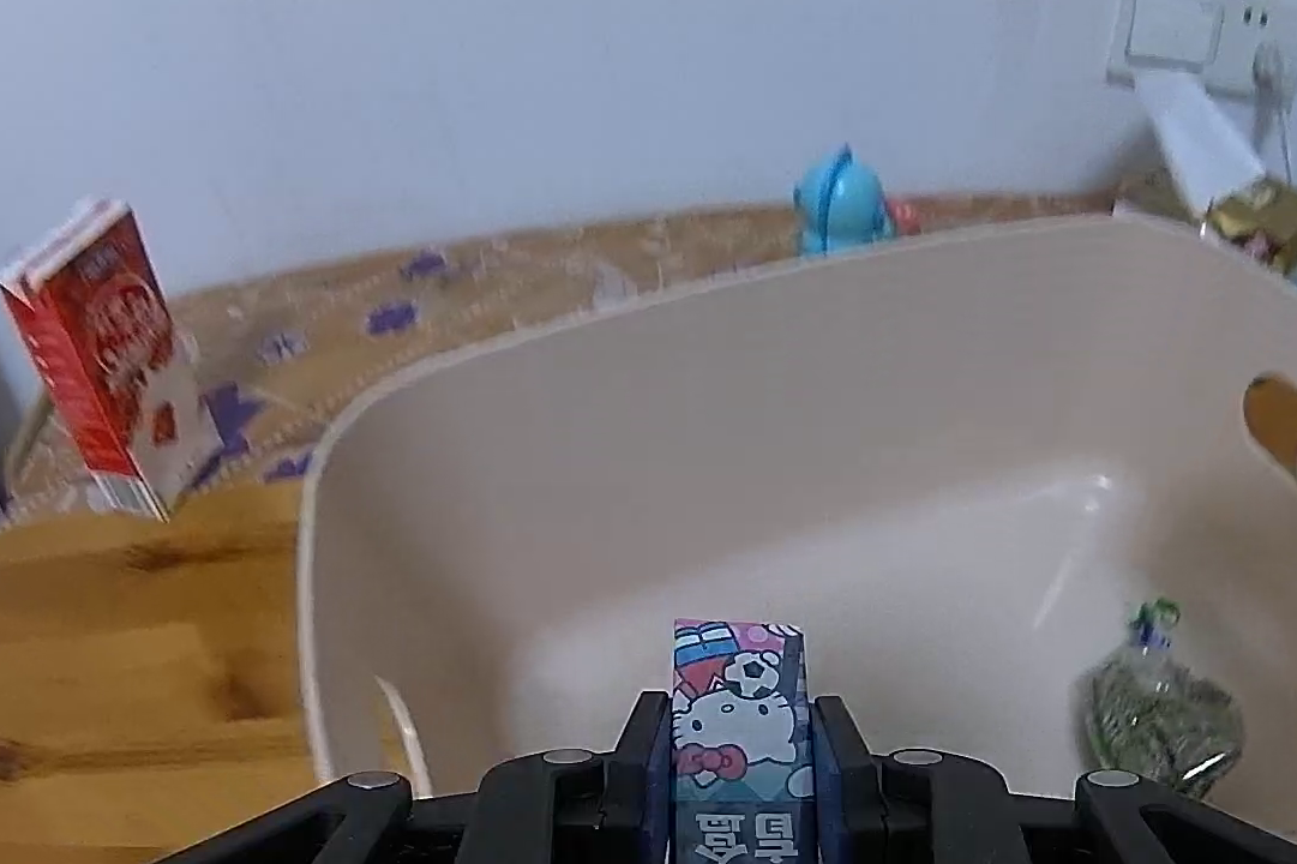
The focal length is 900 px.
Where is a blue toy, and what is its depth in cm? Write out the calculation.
Location: (841, 201)
Edge pixels: (798, 212), (881, 188)
Apparent size = sqrt((881 - 798)^2 + (212 - 188)^2) = 86 px
Real size: about 4.5 cm
Depth = focal length * real size / apparent size = 900 * 4.5 / 86 = 47.1 cm
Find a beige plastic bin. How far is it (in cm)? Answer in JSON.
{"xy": [941, 456], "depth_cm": 32.2}
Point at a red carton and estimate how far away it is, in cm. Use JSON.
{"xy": [88, 310], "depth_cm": 27.7}
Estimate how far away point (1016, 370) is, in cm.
30.9
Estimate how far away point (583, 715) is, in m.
0.282
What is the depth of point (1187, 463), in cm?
31.8
